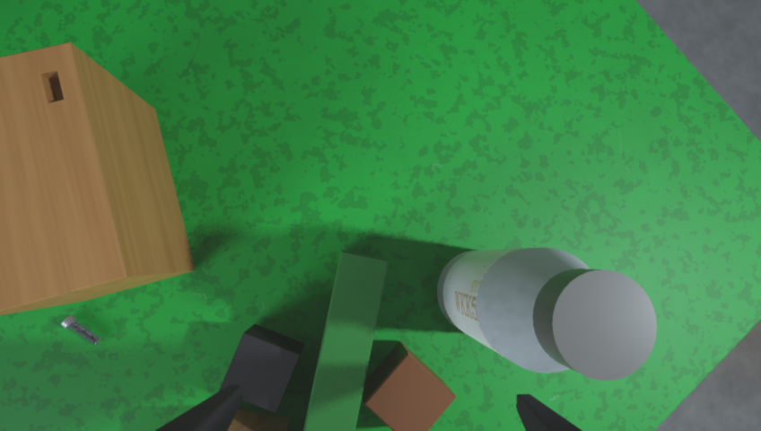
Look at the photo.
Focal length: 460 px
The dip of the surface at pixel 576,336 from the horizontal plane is 0°.
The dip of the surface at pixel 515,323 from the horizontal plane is 69°.
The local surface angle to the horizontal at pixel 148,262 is 90°.
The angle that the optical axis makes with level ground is 83°.
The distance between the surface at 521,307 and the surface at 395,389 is 3 inches.
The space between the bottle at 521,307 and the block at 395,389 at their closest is 1 inch.
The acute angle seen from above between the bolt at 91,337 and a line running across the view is 35°.
